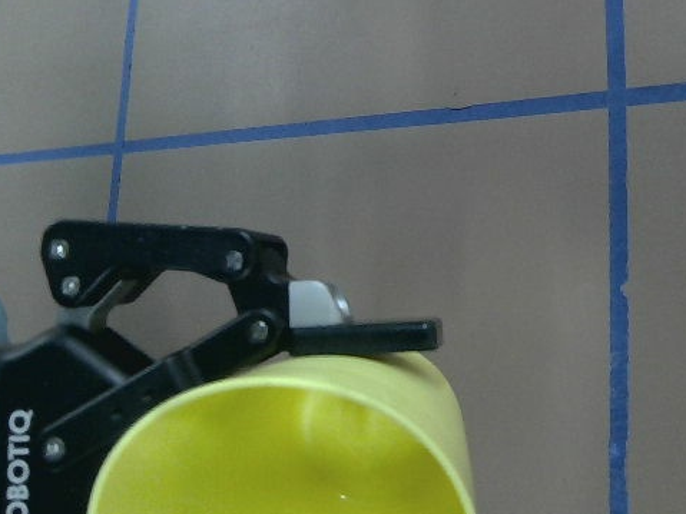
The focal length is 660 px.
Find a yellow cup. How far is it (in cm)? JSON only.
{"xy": [307, 445], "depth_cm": 19.7}
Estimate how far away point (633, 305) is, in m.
0.346
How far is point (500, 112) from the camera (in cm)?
39.5
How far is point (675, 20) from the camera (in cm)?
35.8
